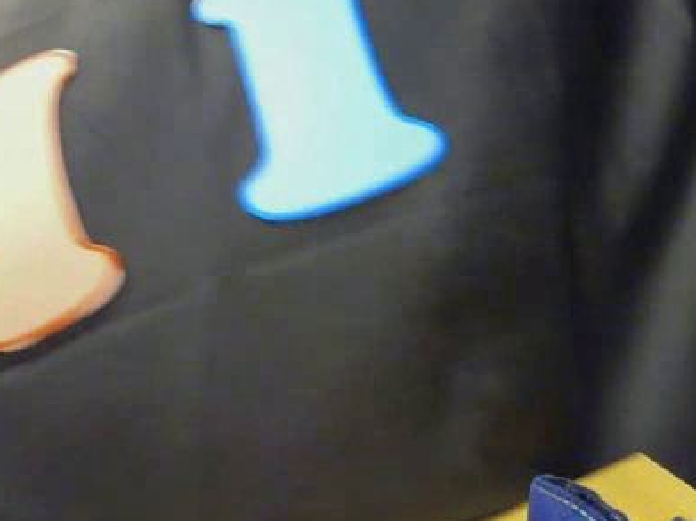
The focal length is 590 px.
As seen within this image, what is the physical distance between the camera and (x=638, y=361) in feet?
1.891

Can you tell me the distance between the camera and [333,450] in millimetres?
503

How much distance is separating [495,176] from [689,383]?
1.225 ft

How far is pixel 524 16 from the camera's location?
51.1 centimetres

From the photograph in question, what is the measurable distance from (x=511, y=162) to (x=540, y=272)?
0.128 meters

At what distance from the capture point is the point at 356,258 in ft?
1.646

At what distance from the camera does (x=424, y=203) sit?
50.8cm

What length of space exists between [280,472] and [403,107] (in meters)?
0.392

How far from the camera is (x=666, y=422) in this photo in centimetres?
56.9

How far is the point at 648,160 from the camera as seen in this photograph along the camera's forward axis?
1.832 ft

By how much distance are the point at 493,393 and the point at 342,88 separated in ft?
1.193

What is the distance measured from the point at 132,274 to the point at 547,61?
0.446 meters

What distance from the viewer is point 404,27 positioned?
0.501m

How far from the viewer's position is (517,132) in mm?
520

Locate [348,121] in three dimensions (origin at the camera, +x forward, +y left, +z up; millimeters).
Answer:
(500, 7, 141)

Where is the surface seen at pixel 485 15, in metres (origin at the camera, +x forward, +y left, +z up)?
(0.506, -0.108, 0.281)

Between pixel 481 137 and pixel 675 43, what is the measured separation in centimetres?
27.7

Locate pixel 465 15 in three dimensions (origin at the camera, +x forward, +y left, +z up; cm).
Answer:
(50.4, -8.8, 27.7)
